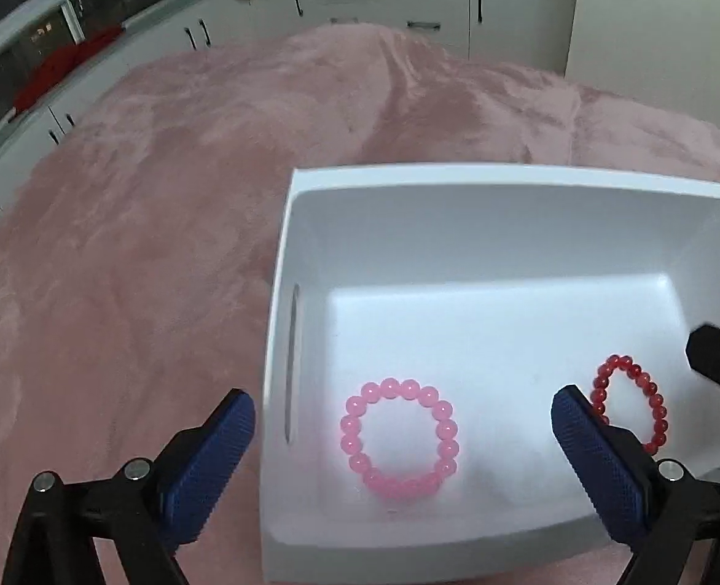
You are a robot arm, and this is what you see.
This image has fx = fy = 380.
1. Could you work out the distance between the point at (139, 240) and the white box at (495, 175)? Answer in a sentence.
The Euclidean distance from the point at (139, 240) to the white box at (495, 175) measures 27.0 cm.
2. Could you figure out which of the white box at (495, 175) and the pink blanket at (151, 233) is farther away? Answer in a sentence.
Between the white box at (495, 175) and the pink blanket at (151, 233), the more distant from the lens is the pink blanket.
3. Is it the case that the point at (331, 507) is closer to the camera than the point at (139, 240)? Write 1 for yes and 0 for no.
1
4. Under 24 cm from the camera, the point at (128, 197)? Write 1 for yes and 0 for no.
0
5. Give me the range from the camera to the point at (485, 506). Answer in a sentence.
The point at (485, 506) has a depth from the camera of 18.5 cm.
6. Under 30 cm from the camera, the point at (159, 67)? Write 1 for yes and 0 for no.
0
